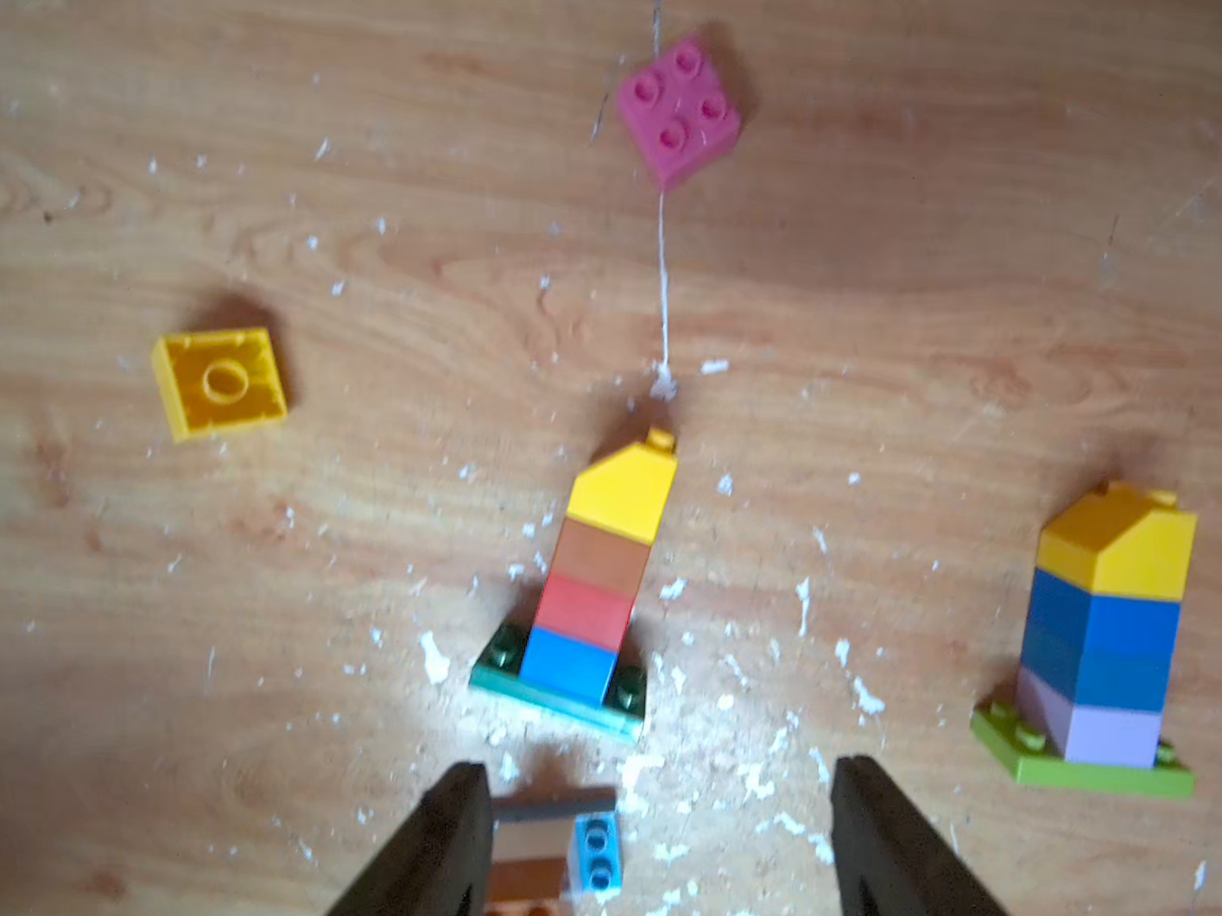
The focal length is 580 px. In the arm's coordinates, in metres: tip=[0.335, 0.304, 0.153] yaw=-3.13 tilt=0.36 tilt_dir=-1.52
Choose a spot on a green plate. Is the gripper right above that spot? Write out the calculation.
Green plate: at (562, 704)
Where the gripper would land: (670, 558)
Offset right in the image ≈ -0.038 m
Offset up in the image ≈ -0.042 m
Image right, in the arm's axes = (cos(yaw), sin(yaw)) = (cos(-3.13), sin(-3.13)) = (-1.000, -0.012)
Image up, in the arm's axes = (-sin(yaw), cos(yaw)) = (0.012, -1.000)
Move = offset right · image right + offset up · image up = -0.038 · (-1.000, -0.012) + (-0.042) · (0.012, -1.000) = (0.037, 0.042) m
Goal = tip + move = (0.335, 0.304) + (0.037, 0.042) = (0.372, 0.346) m
Length of the move = √(0.037² + 0.042²) = 0.056 m
Lined up (within 0.02 m)? 0.056 ≥ 0.02, so no
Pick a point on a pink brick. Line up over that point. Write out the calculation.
Pink brick: at (680, 108)
Where the gripper would land: (670, 558)
Offset right in the image ≈ 0.002 m
Offset up in the image ≈ 0.150 m
Image right, in the arm's axes = (cos(yaw), sin(yaw)) = (cos(-3.13), sin(-3.13)) = (-1.000, -0.012)
Image up, in the arm's axes = (-sin(yaw), cos(yaw)) = (0.012, -1.000)
Move = offset right · image right + offset up · image up = 0.002 · (-1.000, -0.012) + 0.150 · (0.012, -1.000) = (0.000, -0.150) m
Goal = tip + move = (0.335, 0.304) + (0.000, -0.150) = (0.335, 0.154) m
Length of the move = √(0.000² + (-0.150)²) = 0.150 m
Lined up before the move (within 0.02 m)? 0.150 ≥ 0.02, so no
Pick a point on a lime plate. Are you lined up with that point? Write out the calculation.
Lime plate: at (1085, 773)
Where the gripper would land: (670, 558)
Offset right in the image ≈ 0.150 m
Offset up in the image ≈ -0.066 m
Image right, in the arm's axes = (cos(yaw), sin(yaw)) = (cos(-3.13), sin(-3.13)) = (-1.000, -0.012)
Image up, in the arm's axes = (-sin(yaw), cos(yaw)) = (0.012, -1.000)
Move = offset right · image right + offset up · image up = 0.150 · (-1.000, -0.012) + (-0.066) · (0.012, -1.000) = (-0.151, 0.064) m
Goal = tip + move = (0.335, 0.304) + (-0.151, 0.064) = (0.184, 0.368) m
Length of the move = √((-0.151)² + 0.064²) = 0.164 m
Lined up (within 0.02 m)? 0.164 ≥ 0.02, so no
